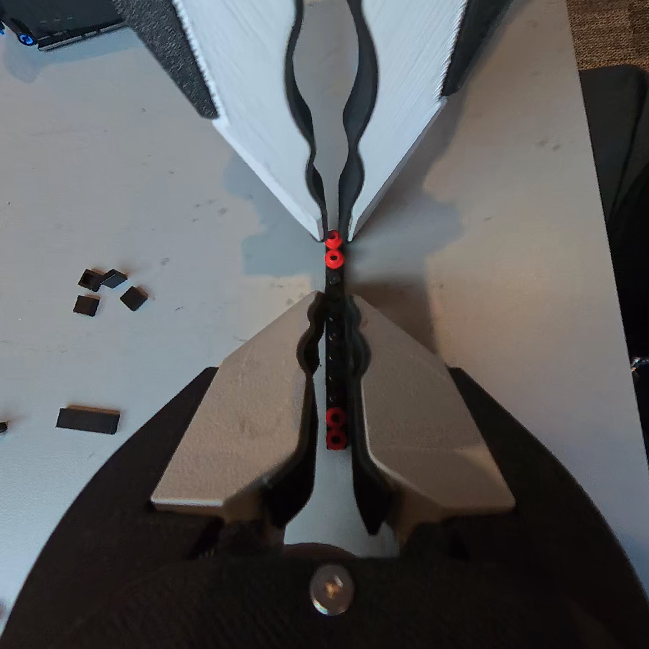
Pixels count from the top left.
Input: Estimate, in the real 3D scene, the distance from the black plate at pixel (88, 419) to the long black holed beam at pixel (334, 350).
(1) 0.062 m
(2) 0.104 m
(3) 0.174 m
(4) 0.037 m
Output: (2) 0.104 m
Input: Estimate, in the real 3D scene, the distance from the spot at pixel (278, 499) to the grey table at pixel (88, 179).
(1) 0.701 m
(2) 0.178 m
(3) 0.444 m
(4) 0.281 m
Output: (2) 0.178 m
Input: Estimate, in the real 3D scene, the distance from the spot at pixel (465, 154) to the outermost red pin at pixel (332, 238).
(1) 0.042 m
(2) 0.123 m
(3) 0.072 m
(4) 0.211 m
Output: (3) 0.072 m
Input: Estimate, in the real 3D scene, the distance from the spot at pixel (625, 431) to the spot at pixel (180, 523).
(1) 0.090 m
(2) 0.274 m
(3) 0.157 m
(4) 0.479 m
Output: (3) 0.157 m
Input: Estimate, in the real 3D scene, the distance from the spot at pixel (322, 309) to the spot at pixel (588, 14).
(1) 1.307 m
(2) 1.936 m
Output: (1) 1.307 m
